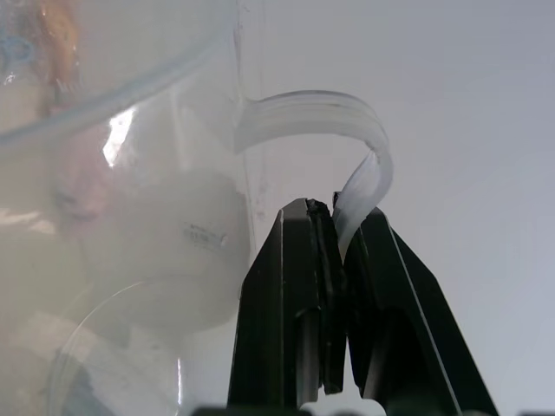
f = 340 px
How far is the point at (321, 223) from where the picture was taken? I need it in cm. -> About 7.3 cm
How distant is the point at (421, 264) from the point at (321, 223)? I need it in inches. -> About 0.8 in
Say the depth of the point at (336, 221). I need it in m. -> About 0.073 m
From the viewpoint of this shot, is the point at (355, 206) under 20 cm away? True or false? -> True
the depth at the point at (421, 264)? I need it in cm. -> About 6.4 cm
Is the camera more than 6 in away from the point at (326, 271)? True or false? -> False
